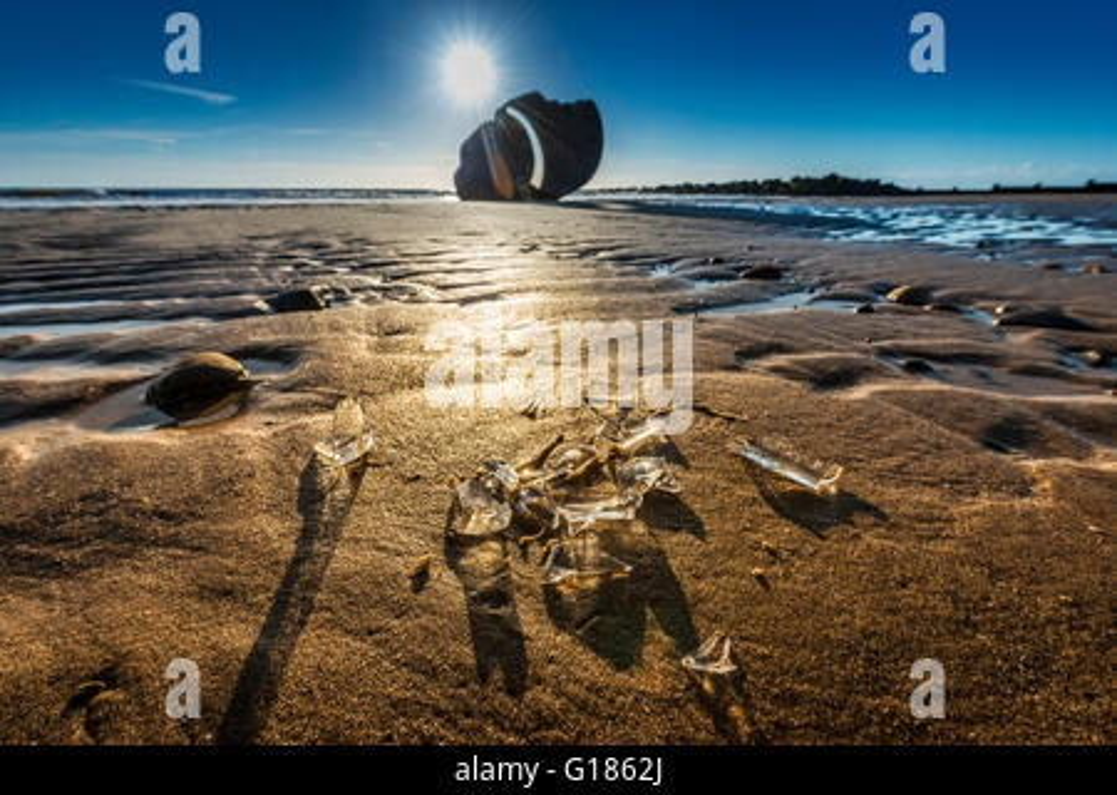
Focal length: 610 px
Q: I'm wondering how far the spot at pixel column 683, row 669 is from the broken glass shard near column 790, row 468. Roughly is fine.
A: 0.17 m
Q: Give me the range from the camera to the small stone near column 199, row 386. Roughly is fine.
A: 0.49 m
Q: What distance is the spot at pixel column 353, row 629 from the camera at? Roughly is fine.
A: 0.28 m
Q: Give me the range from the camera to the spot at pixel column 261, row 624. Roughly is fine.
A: 0.28 m
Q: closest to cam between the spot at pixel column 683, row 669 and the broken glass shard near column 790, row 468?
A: the spot at pixel column 683, row 669
